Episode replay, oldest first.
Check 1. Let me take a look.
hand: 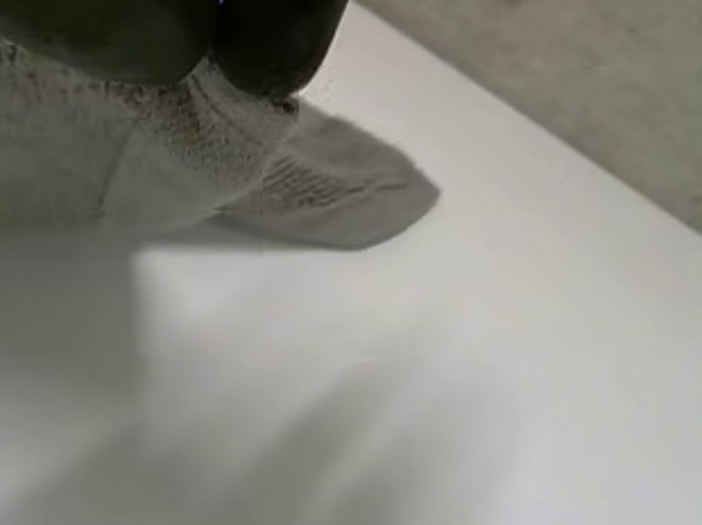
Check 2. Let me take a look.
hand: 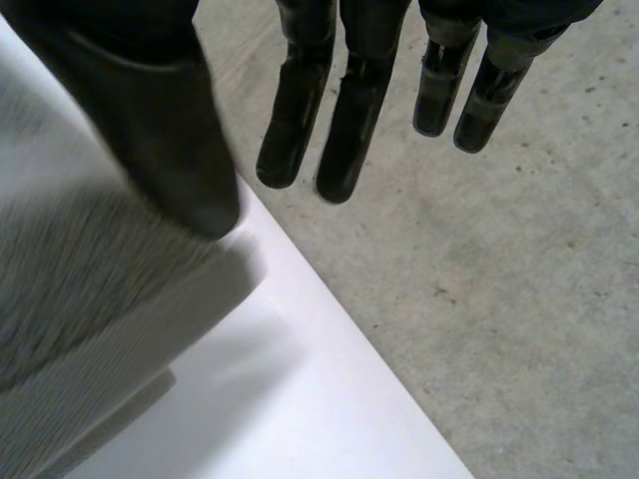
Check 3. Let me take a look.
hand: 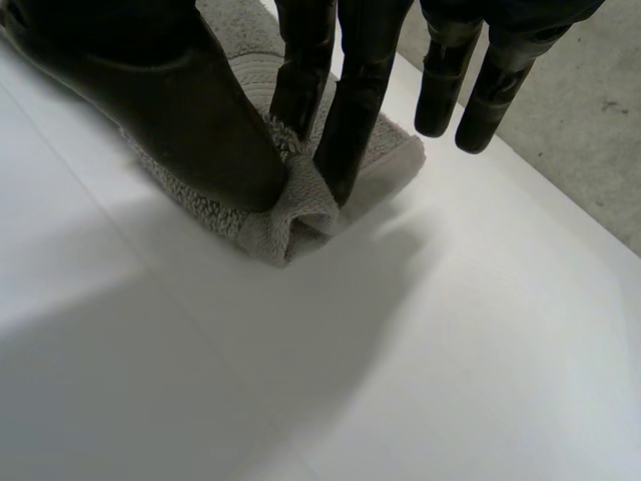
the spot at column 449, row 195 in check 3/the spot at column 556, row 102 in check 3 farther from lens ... spot at column 556, row 102 in check 3
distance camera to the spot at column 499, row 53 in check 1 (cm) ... 66.3
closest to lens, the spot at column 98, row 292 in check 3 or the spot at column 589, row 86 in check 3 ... spot at column 98, row 292 in check 3
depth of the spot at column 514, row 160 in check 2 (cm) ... 44.4
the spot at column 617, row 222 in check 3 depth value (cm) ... 49.8
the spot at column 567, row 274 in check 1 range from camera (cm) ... 49.9
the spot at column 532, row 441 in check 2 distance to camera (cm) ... 43.7
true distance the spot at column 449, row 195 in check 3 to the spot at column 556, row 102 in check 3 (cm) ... 26.6
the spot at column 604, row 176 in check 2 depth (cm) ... 41.7
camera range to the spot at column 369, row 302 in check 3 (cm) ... 25.3
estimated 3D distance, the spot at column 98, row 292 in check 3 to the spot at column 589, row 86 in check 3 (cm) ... 56.3
